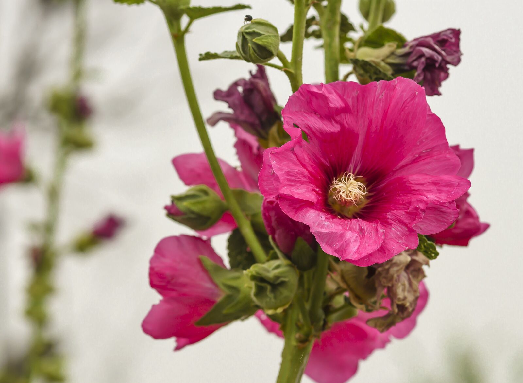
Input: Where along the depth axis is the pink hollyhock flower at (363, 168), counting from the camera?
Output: 36.3 cm, roughly.
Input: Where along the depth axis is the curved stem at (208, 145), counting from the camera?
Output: 37.7 cm, roughly.
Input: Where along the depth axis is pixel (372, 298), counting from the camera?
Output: 37.4 cm, roughly.
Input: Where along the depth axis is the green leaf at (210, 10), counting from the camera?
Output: 37.5 cm, roughly.
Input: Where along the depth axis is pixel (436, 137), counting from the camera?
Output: 33.9 cm, roughly.
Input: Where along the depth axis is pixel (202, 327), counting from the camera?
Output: 39.2 cm, roughly.
